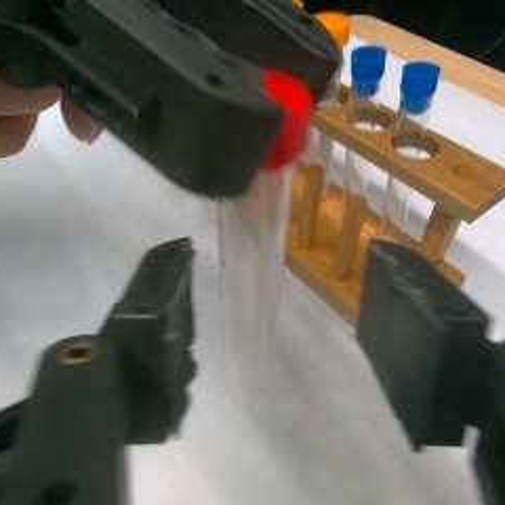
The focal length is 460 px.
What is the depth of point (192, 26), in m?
0.101
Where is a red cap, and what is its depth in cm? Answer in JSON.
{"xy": [287, 89], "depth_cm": 9.0}
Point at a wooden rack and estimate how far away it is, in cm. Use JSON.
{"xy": [457, 179], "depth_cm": 20.5}
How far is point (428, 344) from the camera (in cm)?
7.3
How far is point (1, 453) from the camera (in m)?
0.066
